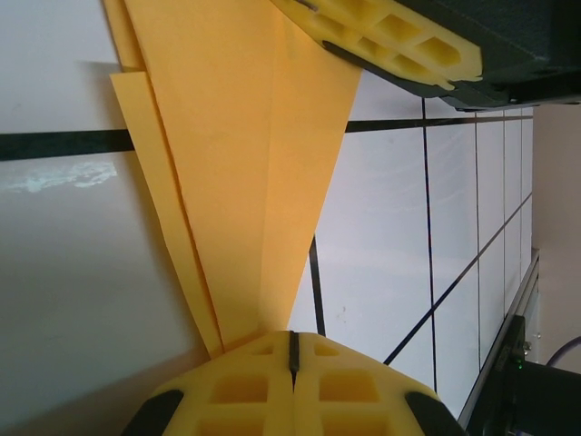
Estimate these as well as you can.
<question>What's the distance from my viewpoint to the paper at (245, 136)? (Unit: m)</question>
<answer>0.087 meters</answer>
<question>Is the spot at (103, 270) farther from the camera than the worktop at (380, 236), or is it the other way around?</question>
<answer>the worktop at (380, 236)</answer>
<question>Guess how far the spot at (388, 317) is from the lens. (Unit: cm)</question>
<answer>15.6 centimeters</answer>
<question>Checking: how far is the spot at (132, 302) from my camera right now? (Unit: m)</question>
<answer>0.069 meters</answer>
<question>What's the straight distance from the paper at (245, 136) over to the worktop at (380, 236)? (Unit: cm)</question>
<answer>8.2 centimeters</answer>
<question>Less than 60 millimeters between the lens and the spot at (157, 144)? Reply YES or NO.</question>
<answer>NO</answer>
